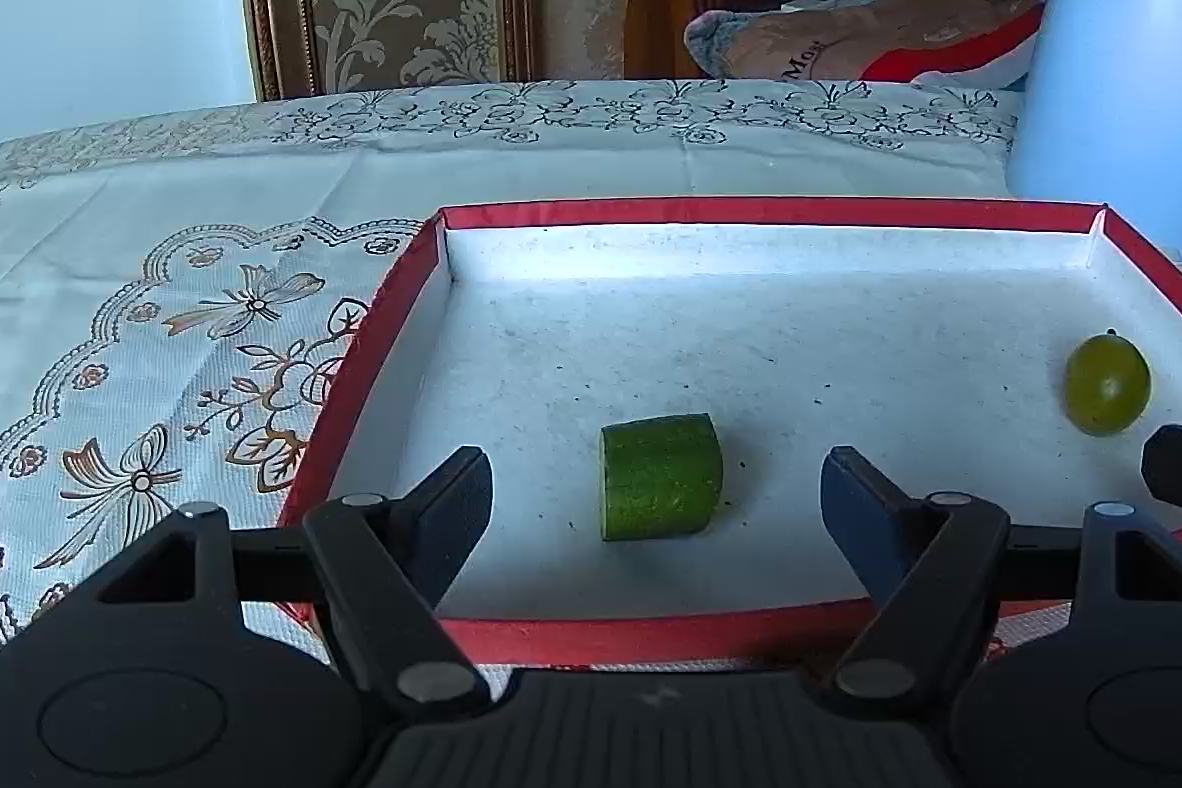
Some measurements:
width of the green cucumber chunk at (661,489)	3.1 centimetres
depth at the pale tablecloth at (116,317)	28.6 centimetres
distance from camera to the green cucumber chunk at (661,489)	18.3 centimetres
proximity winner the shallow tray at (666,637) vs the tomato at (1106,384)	the shallow tray
